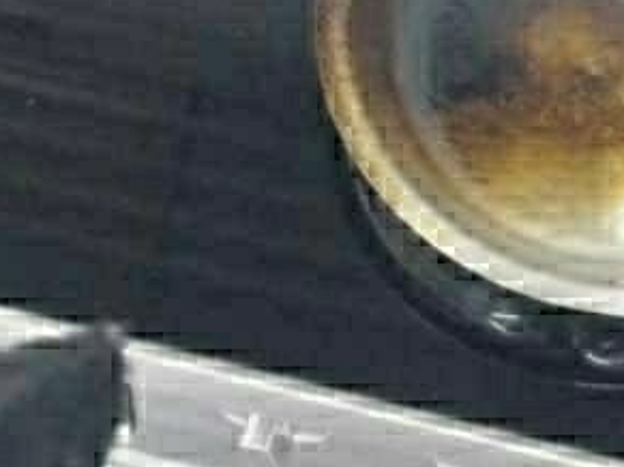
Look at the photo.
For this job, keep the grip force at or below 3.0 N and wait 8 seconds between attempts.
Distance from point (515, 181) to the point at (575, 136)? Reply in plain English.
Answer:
A string stretched from the point at (575, 136) to point (515, 181) would measure 2.8 centimetres.
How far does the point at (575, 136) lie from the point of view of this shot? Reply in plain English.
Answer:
Measured from the camera, the point at (575, 136) is 46.7 centimetres away.
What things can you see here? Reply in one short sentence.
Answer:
A round glassy object with a pale rim, a dark surface with faint streaks, a grey strip with a white mark, and a dark pointed shape.
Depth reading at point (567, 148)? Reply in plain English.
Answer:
The camera is separated from point (567, 148) by 46.4 centimetres.
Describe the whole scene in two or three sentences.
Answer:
A blurry close-up shows a dark, faintly streaked surface with part of a round, shiny object at the upper right, coloured brown, gold and white inside. A grey band with a small white mark slants across the bottom. A dark pointed shape pokes in at the lower left corner.
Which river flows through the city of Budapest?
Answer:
The Danube
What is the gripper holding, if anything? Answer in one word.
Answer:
Nothing
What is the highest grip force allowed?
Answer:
3.0 N
